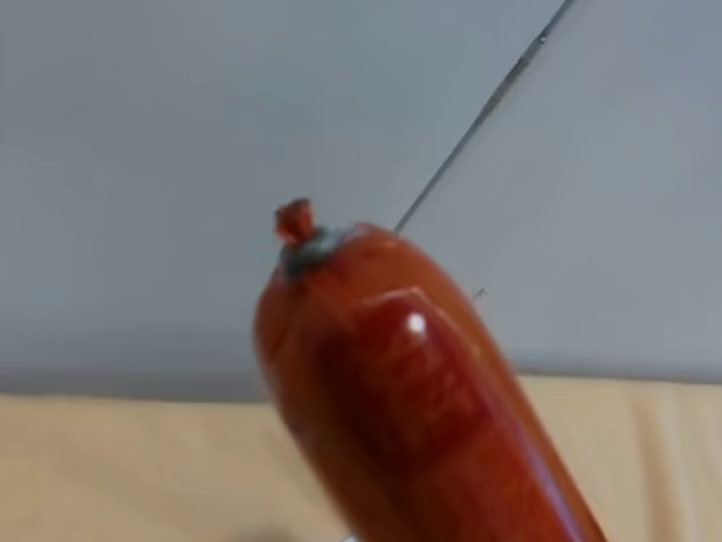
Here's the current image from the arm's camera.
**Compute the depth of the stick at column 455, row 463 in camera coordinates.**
14.6 cm

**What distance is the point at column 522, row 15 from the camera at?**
49.0 cm

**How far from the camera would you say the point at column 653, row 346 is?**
75.4 cm

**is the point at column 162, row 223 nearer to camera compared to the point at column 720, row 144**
yes

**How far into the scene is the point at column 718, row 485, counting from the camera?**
73.3 cm

